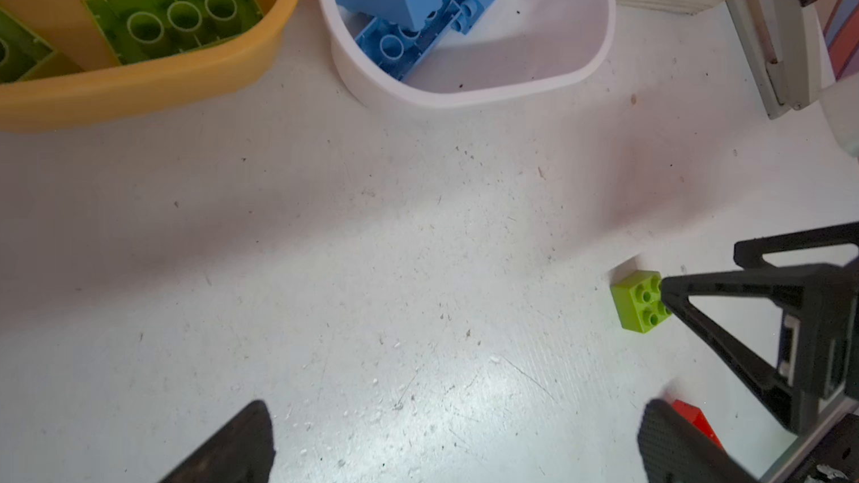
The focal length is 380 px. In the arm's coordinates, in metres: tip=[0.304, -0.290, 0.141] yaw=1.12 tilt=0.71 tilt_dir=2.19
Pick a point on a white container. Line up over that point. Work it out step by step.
White container: at (556, 23)
Going straight down, the gripper lands at: (362, 339)
Error right in the image ≈ 0.110 m
Error up in the image ≈ 0.183 m
Image right, in the arm's axes = (cos(yaw), sin(yaw)) = (cos(1.12), sin(1.12)) = (0.436, 0.900)
Image up, in the arm's axes = (-sin(yaw), cos(yaw)) = (-0.900, 0.436)
Move = error right * image right + error up * image up = 0.110 * (0.436, 0.900) + 0.183 * (-0.900, 0.436) = (-0.117, 0.179) m
Target = tip + move = (0.304, -0.290) + (-0.117, 0.179) = (0.187, -0.111) m
Distance to move = sqrt((-0.117)^2 + 0.179^2) = 0.214 m
Lined up already (within 0.02 m)? 0.214 >= 0.02, so no
